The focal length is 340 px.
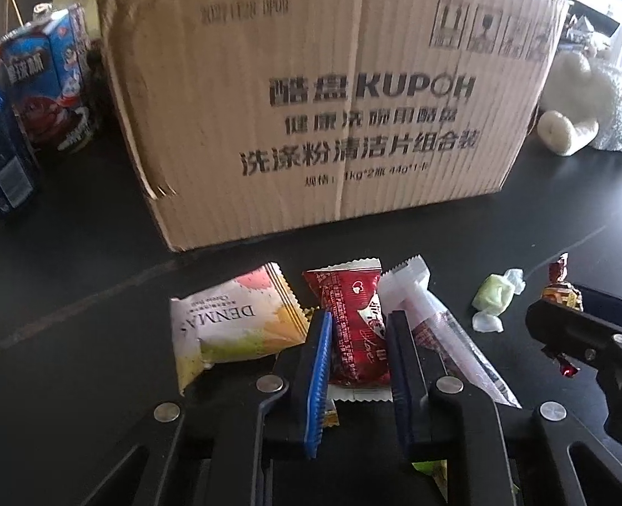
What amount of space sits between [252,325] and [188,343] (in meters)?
0.029

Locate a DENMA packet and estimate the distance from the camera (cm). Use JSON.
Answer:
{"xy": [230, 329], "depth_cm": 14.1}

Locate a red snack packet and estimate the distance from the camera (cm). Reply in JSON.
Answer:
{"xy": [355, 323], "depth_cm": 12.3}

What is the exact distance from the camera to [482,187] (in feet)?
0.697

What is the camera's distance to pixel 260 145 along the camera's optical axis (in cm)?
14.8

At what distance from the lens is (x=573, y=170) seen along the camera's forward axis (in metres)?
0.258

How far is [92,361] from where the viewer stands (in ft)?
0.500

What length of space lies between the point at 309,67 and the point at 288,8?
2.7 cm

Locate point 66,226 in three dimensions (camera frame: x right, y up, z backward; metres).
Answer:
(-0.188, 0.017, -0.212)

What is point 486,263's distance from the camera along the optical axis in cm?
19.0

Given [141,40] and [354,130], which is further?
[354,130]

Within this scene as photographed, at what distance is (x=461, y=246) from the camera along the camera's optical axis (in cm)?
19.8

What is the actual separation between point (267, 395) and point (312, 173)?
119mm

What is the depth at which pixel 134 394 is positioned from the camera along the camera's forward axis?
0.144 m

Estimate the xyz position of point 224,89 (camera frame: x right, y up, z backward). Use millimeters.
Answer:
(-36, 64, -122)

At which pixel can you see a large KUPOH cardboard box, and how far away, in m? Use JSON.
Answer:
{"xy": [340, 100], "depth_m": 0.139}

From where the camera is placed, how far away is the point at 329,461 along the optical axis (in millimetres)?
127

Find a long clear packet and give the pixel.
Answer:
(440,329)

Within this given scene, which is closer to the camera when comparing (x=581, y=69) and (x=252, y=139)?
(x=252, y=139)

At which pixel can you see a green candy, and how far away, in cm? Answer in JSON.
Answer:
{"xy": [493, 294], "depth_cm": 16.4}

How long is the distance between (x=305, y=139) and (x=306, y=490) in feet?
0.510

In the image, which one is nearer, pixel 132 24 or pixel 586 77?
pixel 132 24
